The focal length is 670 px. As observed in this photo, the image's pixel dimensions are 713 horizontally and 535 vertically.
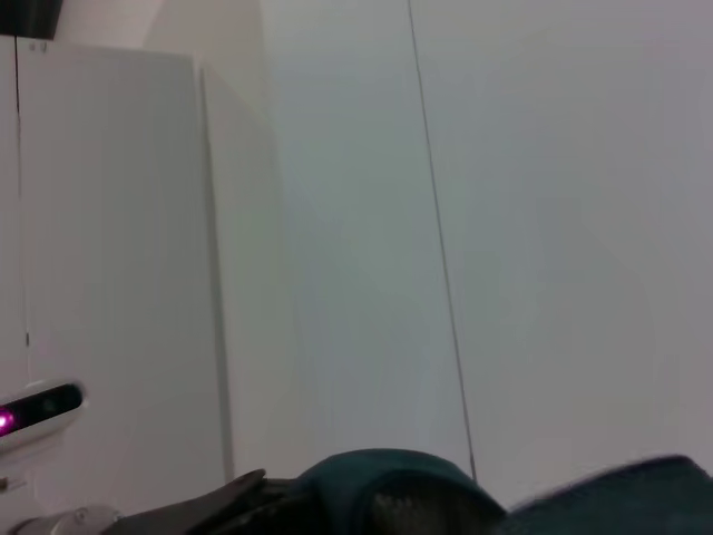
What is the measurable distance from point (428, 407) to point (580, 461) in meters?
0.202

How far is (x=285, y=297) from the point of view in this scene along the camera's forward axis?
102.6 centimetres

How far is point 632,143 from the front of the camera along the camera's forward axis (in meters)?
0.543

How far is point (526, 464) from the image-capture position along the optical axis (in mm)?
639

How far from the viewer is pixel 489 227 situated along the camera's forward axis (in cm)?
67.2

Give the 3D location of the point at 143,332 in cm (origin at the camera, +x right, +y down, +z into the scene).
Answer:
(-38.7, 11.0, 118.9)

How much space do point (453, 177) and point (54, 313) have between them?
757 millimetres

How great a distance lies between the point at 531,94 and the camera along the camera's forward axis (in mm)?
625

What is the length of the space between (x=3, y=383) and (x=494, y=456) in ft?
2.652

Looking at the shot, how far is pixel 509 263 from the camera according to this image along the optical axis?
2.140ft

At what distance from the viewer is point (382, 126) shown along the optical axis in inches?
32.06

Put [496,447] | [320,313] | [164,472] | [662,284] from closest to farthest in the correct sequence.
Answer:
[662,284]
[496,447]
[320,313]
[164,472]

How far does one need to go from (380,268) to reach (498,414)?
24.0 cm

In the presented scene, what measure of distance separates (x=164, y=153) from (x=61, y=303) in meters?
0.325

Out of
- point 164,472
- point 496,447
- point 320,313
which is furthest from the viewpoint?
point 164,472

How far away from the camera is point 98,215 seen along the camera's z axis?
118.4 centimetres

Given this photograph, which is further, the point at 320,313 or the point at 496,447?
the point at 320,313

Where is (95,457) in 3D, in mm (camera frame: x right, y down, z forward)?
(-444, 311, 1126)

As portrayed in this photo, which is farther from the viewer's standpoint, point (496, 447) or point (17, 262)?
point (17, 262)

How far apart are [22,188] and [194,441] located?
0.520m

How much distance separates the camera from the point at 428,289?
75.1cm

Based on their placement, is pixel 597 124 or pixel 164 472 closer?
pixel 597 124

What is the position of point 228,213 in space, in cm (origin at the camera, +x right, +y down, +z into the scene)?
(-24.0, -10.0, 120.1)
